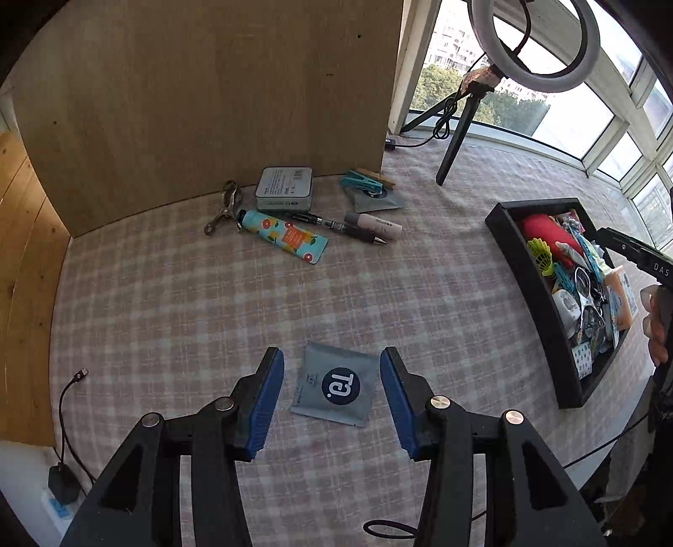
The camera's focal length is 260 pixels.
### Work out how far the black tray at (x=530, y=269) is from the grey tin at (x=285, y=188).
About 13.4 in, straight-line.

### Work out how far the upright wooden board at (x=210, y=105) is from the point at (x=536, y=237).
About 19.1 in, straight-line.

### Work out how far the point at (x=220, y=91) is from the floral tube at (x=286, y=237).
About 7.8 in, straight-line.

